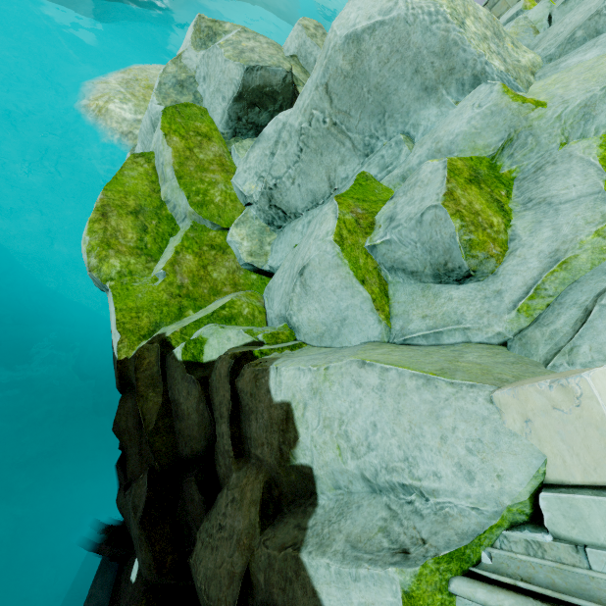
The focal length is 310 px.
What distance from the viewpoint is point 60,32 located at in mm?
11033

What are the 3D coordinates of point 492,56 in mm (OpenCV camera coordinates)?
(2537, -3294, 4200)

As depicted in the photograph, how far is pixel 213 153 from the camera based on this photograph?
7.48 meters

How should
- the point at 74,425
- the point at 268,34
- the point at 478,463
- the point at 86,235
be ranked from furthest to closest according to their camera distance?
the point at 268,34 → the point at 74,425 → the point at 86,235 → the point at 478,463

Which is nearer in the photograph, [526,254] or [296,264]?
[526,254]

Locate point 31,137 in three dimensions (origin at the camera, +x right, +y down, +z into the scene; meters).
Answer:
(-7.98, -4.86, 9.41)

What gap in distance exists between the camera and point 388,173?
196 inches

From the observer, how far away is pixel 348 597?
1.92m

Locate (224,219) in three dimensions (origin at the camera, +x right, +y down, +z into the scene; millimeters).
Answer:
(-1766, -1880, 7087)

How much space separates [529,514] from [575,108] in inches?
164

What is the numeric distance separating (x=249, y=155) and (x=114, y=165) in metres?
5.97

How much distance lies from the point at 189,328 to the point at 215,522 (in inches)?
120

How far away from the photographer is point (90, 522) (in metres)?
6.67

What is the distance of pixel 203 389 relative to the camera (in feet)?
14.5

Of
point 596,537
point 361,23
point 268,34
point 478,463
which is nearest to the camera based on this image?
point 596,537

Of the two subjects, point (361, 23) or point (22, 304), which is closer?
point (361, 23)

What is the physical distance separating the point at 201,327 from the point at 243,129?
18.1 ft

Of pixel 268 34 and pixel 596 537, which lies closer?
pixel 596 537

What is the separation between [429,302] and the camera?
143 inches

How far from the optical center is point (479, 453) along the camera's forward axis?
1.78m

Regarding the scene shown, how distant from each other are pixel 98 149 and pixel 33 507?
9.76 metres

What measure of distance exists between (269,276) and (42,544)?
23.6ft

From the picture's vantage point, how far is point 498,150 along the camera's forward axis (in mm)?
3889
